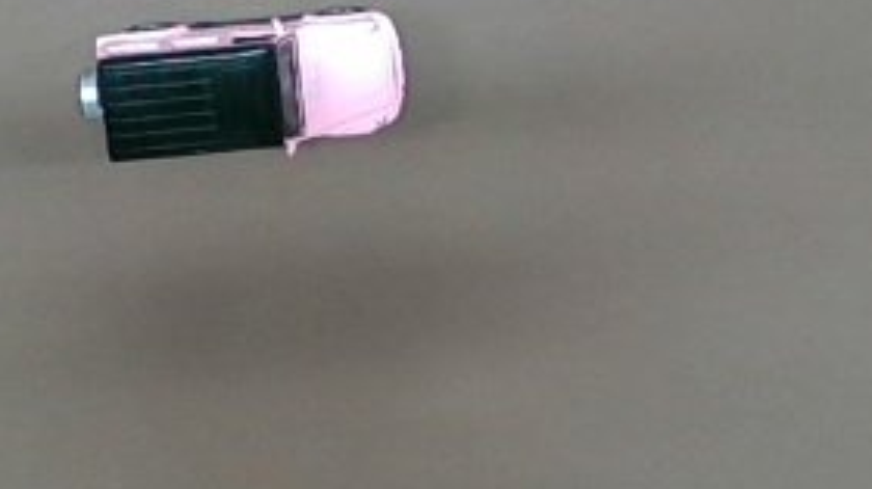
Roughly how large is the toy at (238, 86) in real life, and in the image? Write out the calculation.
Real size ≈ 12.9 cm
Endpoints: (83, 100), (402, 73)
Size in pixels = √((402 - 83)² + (100 - 73)²) = 320 px
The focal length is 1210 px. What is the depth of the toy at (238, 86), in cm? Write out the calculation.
Distance = focal length · real size / size in pixels = 1210 · 12.9 / 320 = 48.8 cm
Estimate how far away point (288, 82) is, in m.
0.478
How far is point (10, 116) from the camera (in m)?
0.529
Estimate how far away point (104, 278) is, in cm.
54.5
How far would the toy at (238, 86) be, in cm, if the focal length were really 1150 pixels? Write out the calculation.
Distance = focal length · real size / size in pixels = 1150 · 12.9 / 320 = 46.4 cm
